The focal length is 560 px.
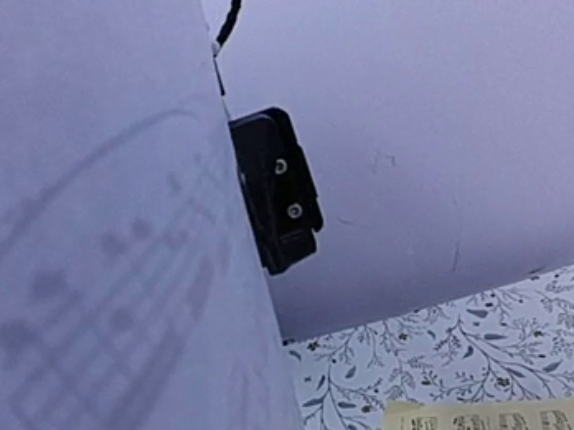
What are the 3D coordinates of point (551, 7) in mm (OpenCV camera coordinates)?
(387, -313, 731)

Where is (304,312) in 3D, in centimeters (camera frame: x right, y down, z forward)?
(2.6, 14.8, 84.5)

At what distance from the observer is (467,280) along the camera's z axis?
86.8cm

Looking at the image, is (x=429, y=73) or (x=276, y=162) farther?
(x=429, y=73)

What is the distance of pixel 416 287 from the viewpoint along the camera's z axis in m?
0.859

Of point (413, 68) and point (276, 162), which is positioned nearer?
point (276, 162)

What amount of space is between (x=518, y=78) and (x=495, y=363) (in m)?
0.411

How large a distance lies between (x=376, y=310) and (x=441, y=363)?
0.208m

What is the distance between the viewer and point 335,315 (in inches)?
33.63

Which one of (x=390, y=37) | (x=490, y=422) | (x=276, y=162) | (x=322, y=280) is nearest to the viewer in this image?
(x=276, y=162)

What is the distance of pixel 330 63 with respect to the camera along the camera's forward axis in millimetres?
723

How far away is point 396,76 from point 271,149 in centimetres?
54.5

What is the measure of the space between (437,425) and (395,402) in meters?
0.061

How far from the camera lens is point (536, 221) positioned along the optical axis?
84.9 centimetres

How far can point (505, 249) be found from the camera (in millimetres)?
859

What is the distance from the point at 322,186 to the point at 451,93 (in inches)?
8.92

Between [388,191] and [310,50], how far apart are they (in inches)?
9.08

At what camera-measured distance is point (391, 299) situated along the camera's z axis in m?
0.858

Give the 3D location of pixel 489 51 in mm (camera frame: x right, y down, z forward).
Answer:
(285, -236, 743)

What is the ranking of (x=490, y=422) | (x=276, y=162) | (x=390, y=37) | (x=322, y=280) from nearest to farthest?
(x=276, y=162) → (x=490, y=422) → (x=390, y=37) → (x=322, y=280)

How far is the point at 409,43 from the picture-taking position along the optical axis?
726 millimetres

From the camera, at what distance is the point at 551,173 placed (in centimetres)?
82.4
